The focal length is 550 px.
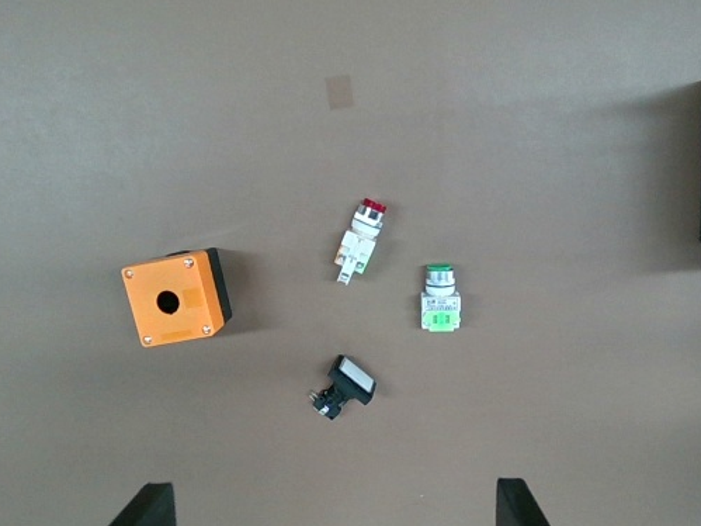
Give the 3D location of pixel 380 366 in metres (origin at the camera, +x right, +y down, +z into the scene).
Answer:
(0.031, 0.109, 0.570)

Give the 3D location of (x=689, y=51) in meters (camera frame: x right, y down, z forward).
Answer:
(0.317, -0.198, 0.500)

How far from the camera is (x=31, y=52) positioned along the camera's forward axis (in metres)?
0.543

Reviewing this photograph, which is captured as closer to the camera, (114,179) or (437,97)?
(437,97)

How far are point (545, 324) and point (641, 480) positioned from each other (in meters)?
0.212

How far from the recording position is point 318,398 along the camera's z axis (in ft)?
1.864

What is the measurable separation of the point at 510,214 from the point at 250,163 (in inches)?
10.29

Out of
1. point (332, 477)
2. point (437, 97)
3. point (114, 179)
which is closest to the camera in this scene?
point (437, 97)

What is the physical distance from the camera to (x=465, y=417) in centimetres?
57.2

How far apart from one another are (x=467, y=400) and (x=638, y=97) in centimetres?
34.3

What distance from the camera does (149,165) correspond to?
1.811 ft

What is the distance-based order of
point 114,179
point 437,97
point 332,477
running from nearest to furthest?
1. point 437,97
2. point 114,179
3. point 332,477

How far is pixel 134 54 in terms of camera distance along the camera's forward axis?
0.536m

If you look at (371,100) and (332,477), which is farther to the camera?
(332,477)

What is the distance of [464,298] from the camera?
55.2 centimetres

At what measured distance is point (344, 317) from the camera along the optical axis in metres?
0.564

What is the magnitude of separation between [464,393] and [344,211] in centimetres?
22.8

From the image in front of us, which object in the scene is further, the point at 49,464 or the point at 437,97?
the point at 49,464

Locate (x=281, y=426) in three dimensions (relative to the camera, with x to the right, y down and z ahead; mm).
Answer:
(-75, 178, 588)

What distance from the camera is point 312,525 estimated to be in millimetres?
605

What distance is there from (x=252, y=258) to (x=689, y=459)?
0.516 metres

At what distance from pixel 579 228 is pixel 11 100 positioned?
573 mm

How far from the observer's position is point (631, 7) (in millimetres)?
498
